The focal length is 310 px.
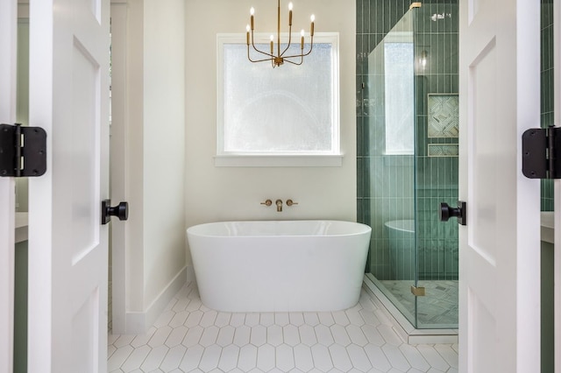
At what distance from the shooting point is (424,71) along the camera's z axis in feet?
6.60

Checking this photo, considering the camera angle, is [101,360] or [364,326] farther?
[364,326]

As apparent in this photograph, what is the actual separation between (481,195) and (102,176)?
1.10m

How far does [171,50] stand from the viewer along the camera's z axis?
2525mm

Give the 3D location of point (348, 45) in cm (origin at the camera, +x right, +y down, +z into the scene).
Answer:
(65, -134, 294)

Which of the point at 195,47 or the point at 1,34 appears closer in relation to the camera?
the point at 1,34

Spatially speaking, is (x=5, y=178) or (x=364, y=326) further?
(x=364, y=326)

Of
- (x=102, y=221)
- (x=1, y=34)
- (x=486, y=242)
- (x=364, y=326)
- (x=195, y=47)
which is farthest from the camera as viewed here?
(x=195, y=47)

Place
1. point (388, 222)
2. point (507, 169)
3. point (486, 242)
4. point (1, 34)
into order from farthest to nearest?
1. point (388, 222)
2. point (486, 242)
3. point (507, 169)
4. point (1, 34)

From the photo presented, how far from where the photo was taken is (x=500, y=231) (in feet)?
2.23

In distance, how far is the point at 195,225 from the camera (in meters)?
2.85

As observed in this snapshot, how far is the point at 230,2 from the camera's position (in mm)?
2908

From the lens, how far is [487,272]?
761 mm

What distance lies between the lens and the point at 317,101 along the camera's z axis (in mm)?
3021

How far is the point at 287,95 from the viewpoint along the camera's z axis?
3.03 m

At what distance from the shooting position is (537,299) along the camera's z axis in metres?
0.59

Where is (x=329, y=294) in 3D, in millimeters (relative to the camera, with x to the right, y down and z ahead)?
(356, 792, 2266)

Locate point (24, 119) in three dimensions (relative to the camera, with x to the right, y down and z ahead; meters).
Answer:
(-1.29, -0.34, 1.56)

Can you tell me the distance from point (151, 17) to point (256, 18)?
45.1 inches

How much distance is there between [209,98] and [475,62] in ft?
8.04

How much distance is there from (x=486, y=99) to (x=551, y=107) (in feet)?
1.44

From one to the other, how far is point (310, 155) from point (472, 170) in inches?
79.8

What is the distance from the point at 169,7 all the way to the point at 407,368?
294 centimetres
